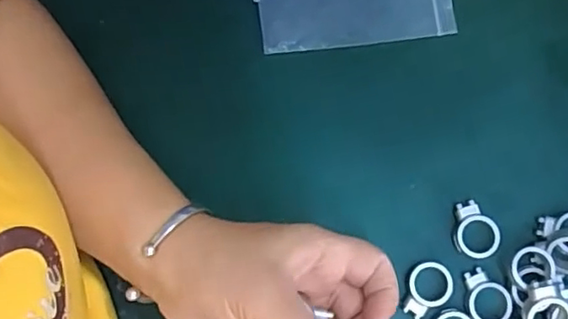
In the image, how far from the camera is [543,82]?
34.7 cm

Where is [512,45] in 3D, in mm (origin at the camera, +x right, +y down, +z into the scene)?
(148, -73, 351)

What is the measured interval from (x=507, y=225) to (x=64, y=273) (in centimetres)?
24.3

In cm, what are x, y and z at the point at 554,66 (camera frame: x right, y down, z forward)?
(17.5, -6.0, 34.7)

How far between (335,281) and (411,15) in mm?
180

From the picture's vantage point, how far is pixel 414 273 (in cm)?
32.1

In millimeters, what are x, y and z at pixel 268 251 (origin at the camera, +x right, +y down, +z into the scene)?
(-6, 43, 262)

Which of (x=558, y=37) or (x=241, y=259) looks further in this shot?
(x=558, y=37)

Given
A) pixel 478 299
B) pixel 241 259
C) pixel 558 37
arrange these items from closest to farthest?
pixel 241 259 < pixel 478 299 < pixel 558 37

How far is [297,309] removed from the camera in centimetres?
23.9

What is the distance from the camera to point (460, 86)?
35.0 centimetres

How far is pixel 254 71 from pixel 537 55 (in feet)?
0.60

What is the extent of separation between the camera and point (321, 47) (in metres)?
0.36

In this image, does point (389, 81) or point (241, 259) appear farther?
point (389, 81)

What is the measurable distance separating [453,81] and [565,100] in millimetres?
73

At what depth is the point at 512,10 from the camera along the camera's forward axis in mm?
353

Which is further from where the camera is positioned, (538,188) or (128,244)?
(538,188)

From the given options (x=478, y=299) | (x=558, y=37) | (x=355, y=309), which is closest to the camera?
(x=355, y=309)

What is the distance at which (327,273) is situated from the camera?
27.8 cm

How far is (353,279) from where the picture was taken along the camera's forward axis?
0.923ft

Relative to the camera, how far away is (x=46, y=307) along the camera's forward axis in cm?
24.7

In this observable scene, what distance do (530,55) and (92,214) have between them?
0.28 metres

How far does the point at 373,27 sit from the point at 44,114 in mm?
198
